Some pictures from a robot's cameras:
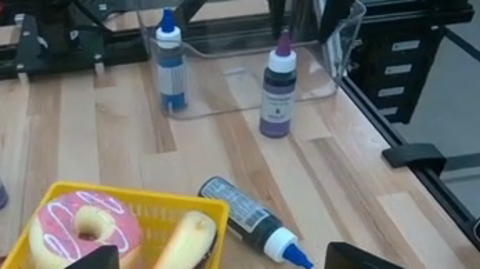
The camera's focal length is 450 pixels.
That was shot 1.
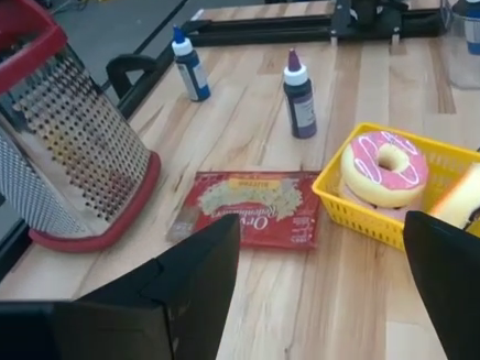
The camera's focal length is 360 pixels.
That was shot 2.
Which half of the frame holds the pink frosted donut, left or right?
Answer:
Right
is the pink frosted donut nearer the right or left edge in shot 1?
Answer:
Left
